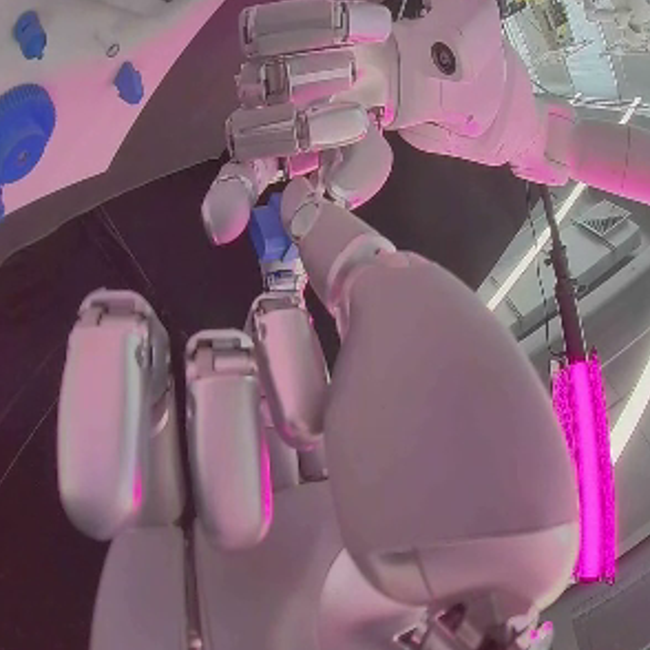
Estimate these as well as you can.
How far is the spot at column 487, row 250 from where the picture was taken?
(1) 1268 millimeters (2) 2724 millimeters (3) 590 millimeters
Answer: (1) 1268 millimeters
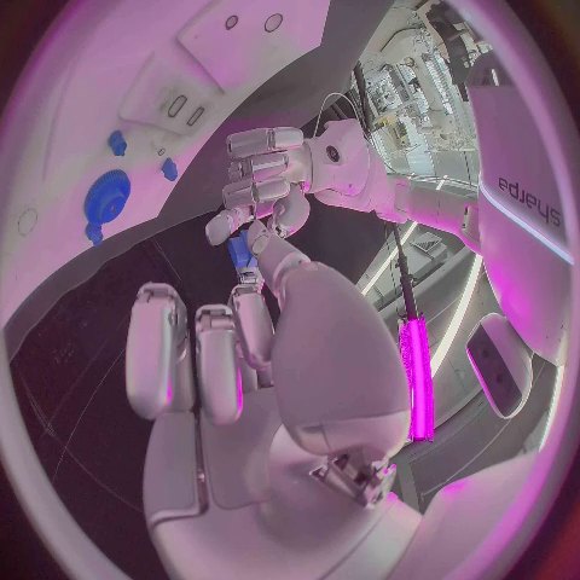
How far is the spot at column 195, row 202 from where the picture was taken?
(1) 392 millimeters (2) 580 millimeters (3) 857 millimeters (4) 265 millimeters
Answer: (1) 392 millimeters
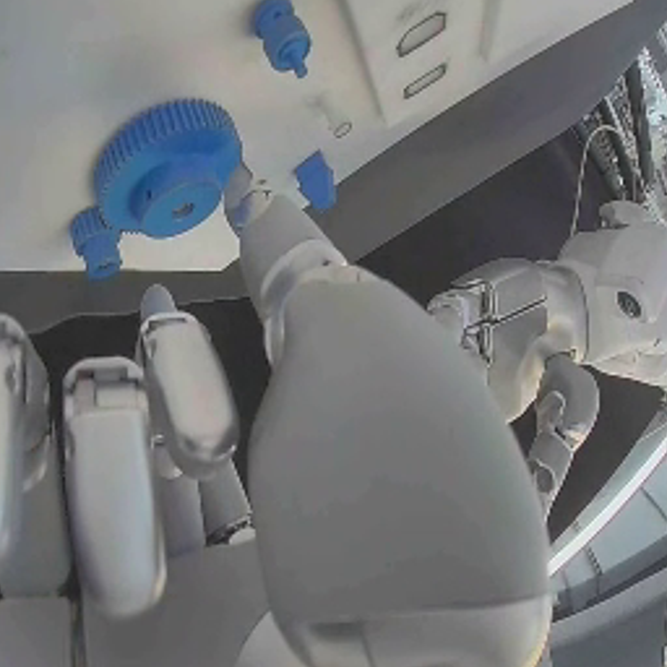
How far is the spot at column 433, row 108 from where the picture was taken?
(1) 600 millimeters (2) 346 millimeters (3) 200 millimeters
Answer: (3) 200 millimeters
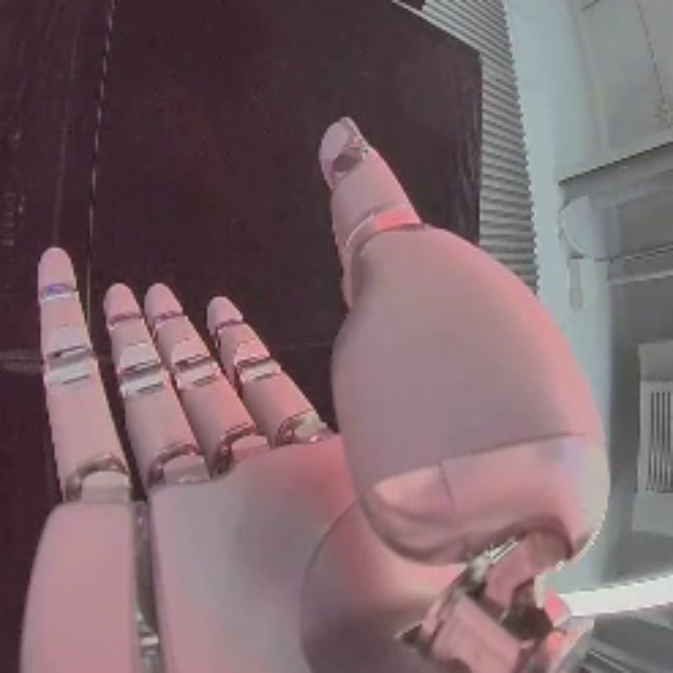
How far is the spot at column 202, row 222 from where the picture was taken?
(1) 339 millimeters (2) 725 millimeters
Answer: (2) 725 millimeters
